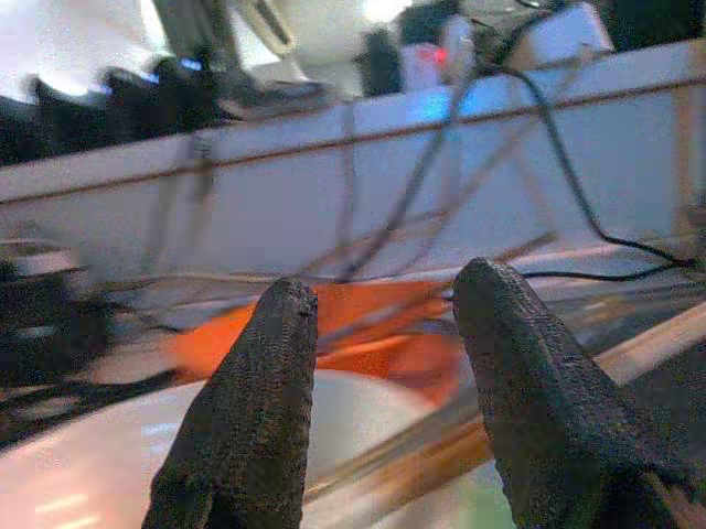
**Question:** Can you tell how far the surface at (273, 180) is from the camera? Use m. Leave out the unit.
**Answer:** 0.495

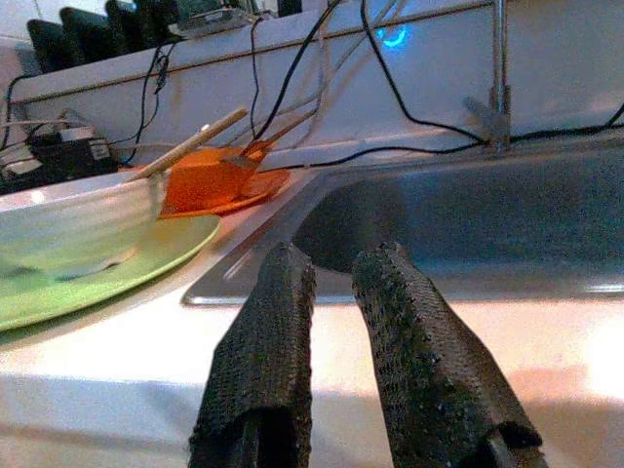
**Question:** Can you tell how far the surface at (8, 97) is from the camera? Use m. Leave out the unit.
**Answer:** 0.765

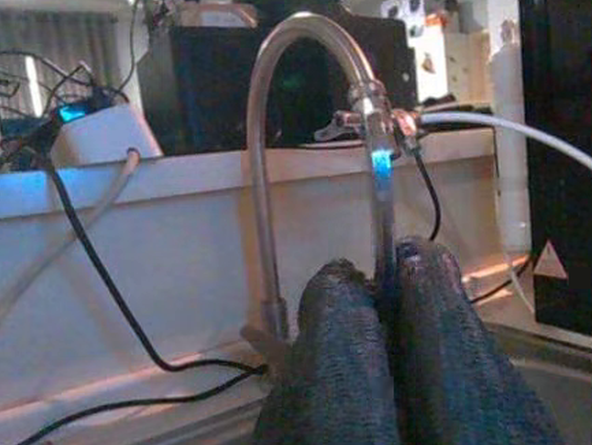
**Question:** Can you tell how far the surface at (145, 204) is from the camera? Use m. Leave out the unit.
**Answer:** 0.508

